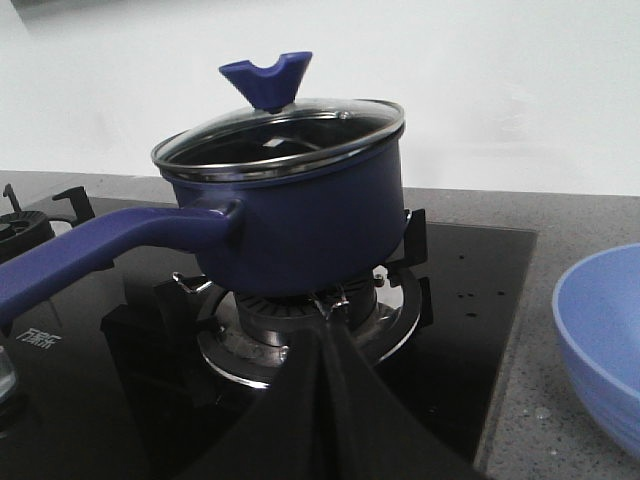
<question>For this image, determine the depth of pixel (572, 194).</question>
<answer>521 millimetres</answer>
<question>camera to the blue bowl at (599, 345) distance pls</question>
<answer>275 millimetres</answer>
<question>distance camera the pot at (300, 225)</question>
<answer>280 millimetres</answer>
<question>Tell me how far into the scene the blue knob at (267, 82) sits, measured from the camera.</question>
<answer>305 millimetres</answer>
<question>checking depth order, pixel (315, 381) or pixel (55, 254) nearer the camera?</question>
<answer>Pixel (315, 381)</answer>
